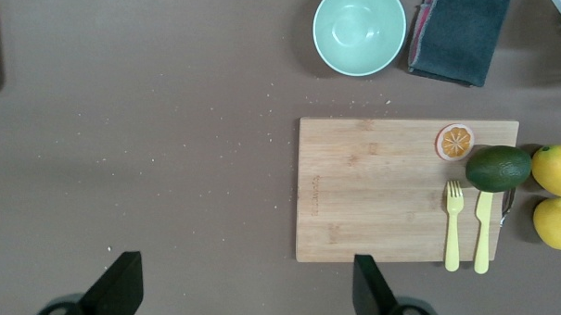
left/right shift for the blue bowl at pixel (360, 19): right by 0.131m
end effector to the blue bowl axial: 0.347m
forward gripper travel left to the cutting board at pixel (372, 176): 0.378m
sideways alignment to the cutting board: right by 0.163m
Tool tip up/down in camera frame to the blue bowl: up
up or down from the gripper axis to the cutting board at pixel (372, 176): down
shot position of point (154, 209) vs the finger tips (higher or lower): higher
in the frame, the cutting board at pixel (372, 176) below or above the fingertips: above
